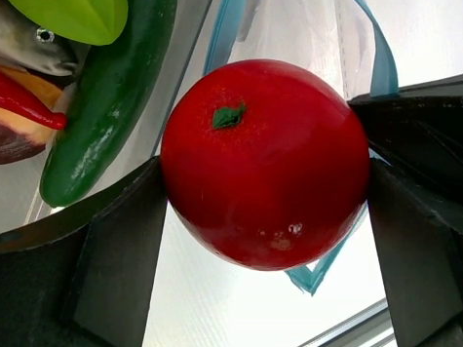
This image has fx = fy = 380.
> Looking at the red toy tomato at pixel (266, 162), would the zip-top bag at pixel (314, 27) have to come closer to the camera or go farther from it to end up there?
closer
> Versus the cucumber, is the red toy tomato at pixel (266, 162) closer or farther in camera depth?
closer
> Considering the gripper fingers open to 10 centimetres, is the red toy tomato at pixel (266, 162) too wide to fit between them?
no
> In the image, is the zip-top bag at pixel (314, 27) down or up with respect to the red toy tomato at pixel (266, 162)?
up
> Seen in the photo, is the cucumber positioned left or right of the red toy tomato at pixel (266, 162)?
left
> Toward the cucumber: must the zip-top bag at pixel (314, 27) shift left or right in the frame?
left
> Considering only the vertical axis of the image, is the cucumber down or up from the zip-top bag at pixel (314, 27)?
down
